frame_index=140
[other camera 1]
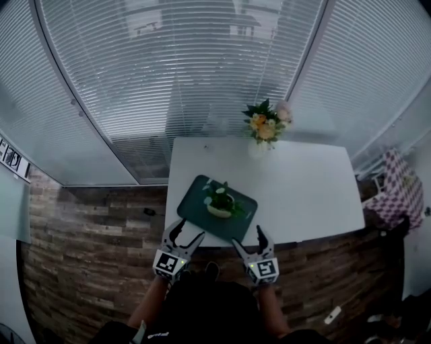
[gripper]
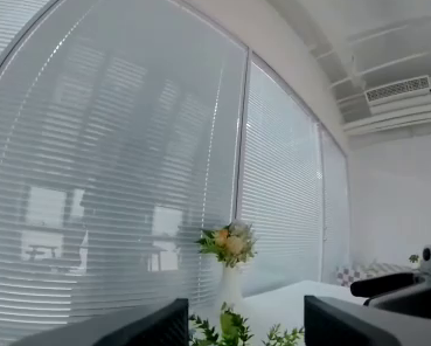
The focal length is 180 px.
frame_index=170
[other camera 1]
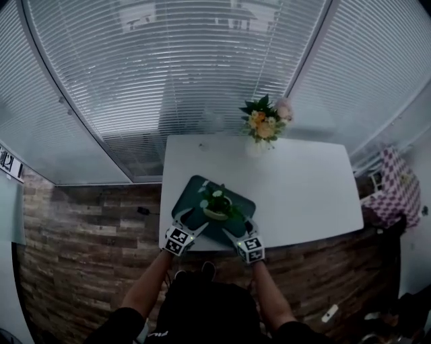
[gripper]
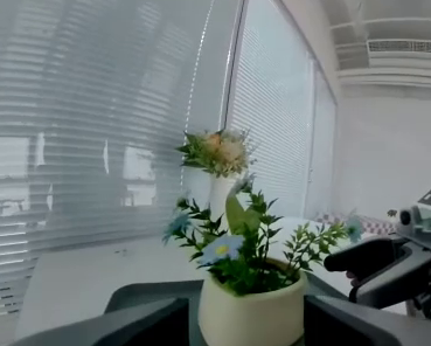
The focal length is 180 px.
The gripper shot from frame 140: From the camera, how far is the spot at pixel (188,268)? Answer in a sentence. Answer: Measured from the camera, the spot at pixel (188,268) is 25.2 inches away.
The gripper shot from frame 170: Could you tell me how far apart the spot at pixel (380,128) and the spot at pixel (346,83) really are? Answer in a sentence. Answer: As the crow flies, the spot at pixel (380,128) to the spot at pixel (346,83) is 32.7 inches.
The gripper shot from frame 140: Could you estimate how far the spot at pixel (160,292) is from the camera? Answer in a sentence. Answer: Along the camera's viewing axis, the spot at pixel (160,292) is 21.7 inches out.
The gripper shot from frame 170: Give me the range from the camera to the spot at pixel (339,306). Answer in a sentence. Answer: The scene depth at the spot at pixel (339,306) is 1.9 inches.
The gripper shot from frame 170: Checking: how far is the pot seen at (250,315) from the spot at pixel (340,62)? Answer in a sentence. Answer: The 3D distance between the pot seen at (250,315) and the spot at pixel (340,62) comes to 133.9 inches.
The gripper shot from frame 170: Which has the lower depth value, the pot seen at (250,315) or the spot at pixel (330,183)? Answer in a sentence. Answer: Of the pot seen at (250,315) and the spot at pixel (330,183), the camera is closer to the pot seen at (250,315).
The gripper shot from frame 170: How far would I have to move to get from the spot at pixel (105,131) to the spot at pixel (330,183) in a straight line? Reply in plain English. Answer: Straight-line distance, the spot at pixel (105,131) to the spot at pixel (330,183): 102.0 inches.
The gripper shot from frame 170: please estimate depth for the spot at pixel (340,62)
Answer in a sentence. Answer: The spot at pixel (340,62) sits 87.5 inches from the camera.
